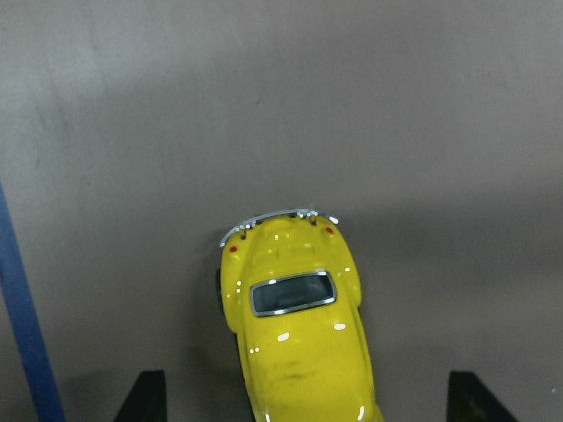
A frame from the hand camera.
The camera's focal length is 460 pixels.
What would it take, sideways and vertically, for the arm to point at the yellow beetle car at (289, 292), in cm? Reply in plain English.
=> 0.5 cm to the left and 3.6 cm up to line up with the yellow beetle car at (289, 292).
